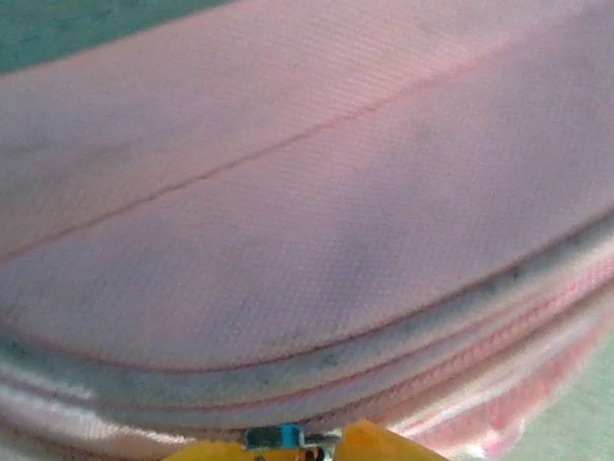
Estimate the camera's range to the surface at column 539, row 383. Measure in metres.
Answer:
0.253 metres.
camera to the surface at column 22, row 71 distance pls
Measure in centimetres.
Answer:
16.2 centimetres.
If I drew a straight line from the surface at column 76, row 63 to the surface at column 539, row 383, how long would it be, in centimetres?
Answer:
25.2 centimetres.
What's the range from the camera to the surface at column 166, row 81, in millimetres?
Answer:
175 millimetres.
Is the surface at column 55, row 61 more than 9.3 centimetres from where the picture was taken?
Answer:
Yep.
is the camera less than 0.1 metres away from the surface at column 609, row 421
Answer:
Nope.
